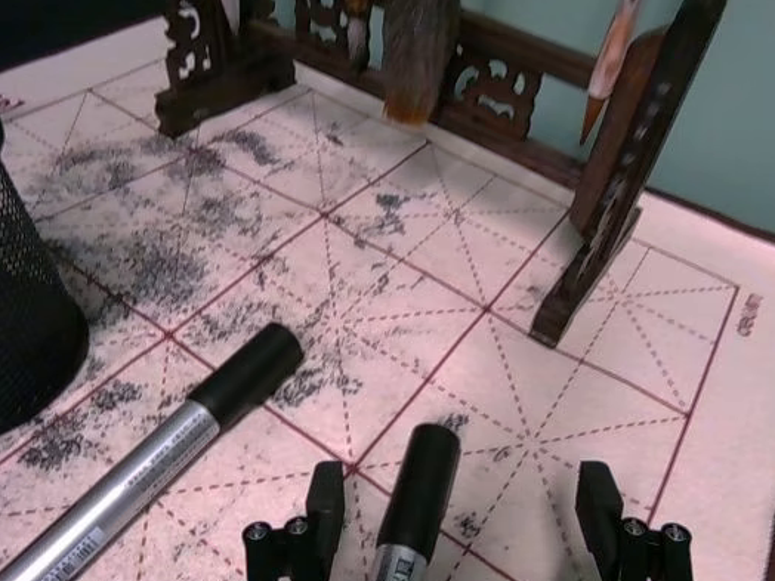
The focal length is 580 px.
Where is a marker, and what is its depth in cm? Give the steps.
Pixel: (120, 495)
Edge pixels: (109, 471), (144, 507)
Size in the image = √((144 − 109)² + (507 − 471)²) = 50 px
Actual size ≈ 1.6 cm
Distance from the camera = focal length × actual size / size in the image = 580 × 1.6 / 50 = 18.6 cm
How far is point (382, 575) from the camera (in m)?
0.17
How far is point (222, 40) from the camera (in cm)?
33.4
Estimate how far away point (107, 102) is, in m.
0.36
